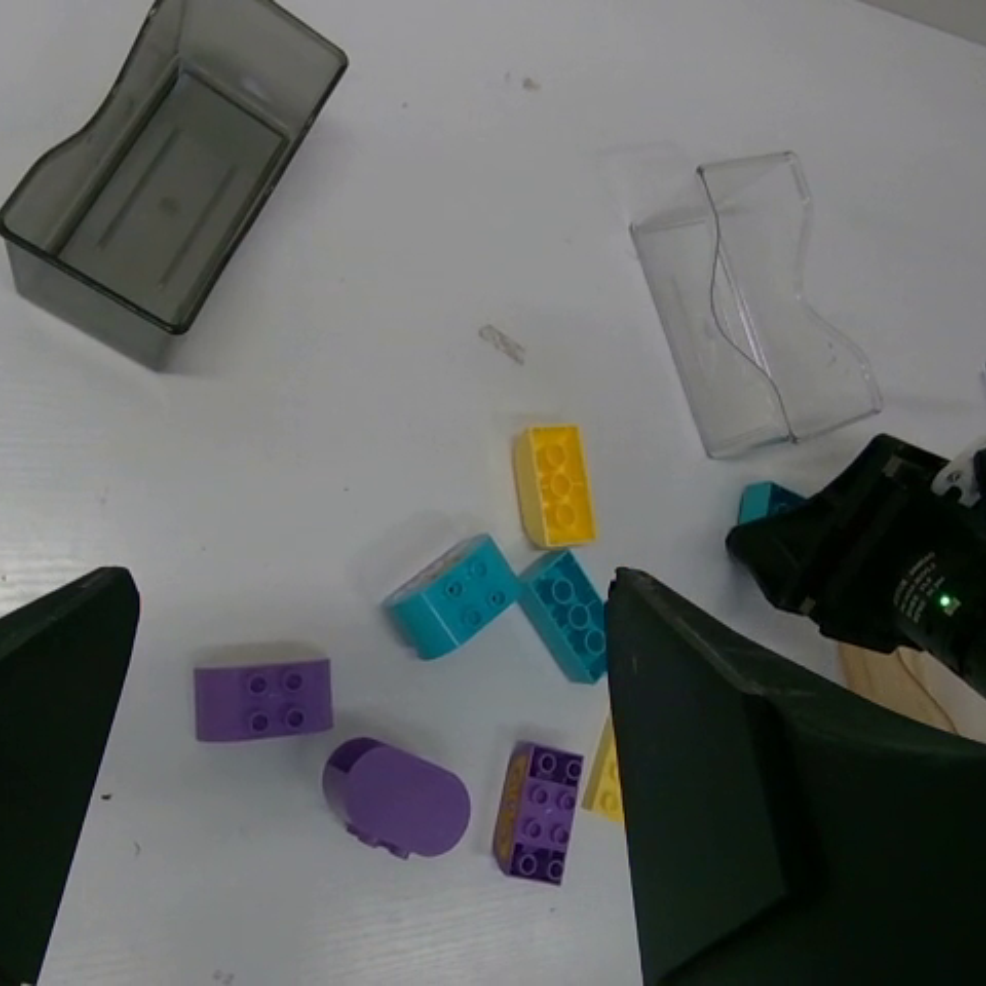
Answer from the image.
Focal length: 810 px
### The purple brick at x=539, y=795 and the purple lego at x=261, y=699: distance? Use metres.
0.148

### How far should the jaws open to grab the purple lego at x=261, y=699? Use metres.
0.030

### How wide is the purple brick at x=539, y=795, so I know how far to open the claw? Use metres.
0.036

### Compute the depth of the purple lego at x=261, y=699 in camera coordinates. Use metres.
0.349

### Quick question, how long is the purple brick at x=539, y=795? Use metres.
0.062

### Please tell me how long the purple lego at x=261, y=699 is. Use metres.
0.058

